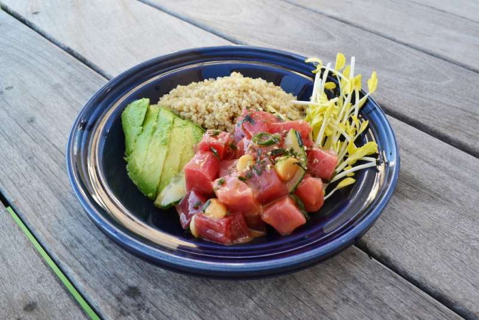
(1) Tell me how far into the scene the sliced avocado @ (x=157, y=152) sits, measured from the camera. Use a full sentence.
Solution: The sliced avocado @ (x=157, y=152) appears at a camera distance of 0.484 metres.
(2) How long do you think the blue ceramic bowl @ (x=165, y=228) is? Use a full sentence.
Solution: Based on the photo, the length of the blue ceramic bowl @ (x=165, y=228) is estimated at 0.244 metres.
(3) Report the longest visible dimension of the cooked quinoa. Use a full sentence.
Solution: At its longest, the cooked quinoa measures roughly 0.124 metres.
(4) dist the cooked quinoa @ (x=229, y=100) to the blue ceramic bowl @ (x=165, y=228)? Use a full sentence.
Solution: The 3D distance between the cooked quinoa @ (x=229, y=100) and the blue ceramic bowl @ (x=165, y=228) comes to 0.139 metres.
